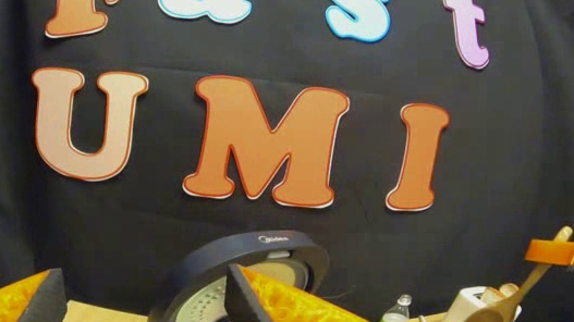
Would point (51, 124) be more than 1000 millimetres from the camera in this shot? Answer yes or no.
no
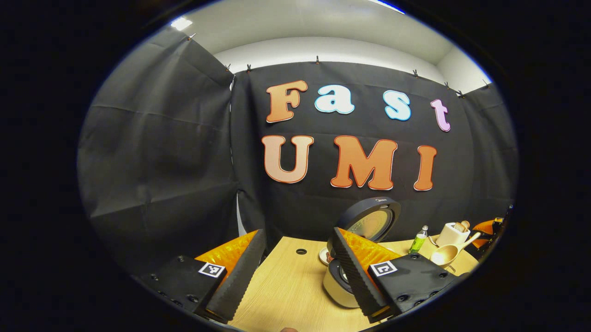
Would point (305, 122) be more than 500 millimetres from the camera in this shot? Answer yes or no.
yes
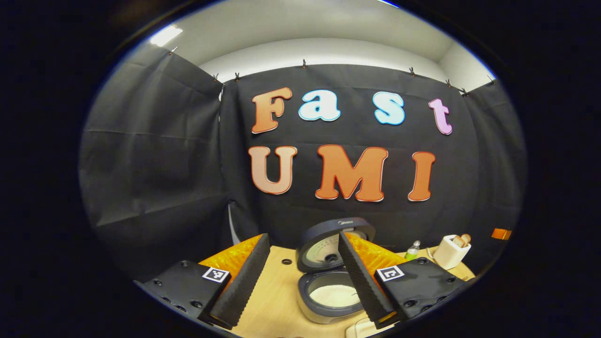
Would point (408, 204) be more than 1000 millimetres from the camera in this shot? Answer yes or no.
no
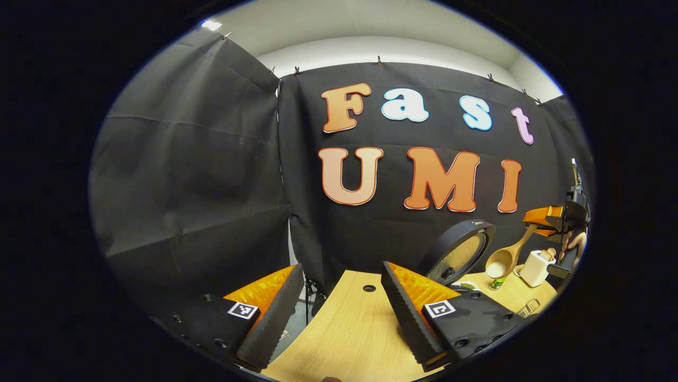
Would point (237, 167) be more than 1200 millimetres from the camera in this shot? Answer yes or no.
no
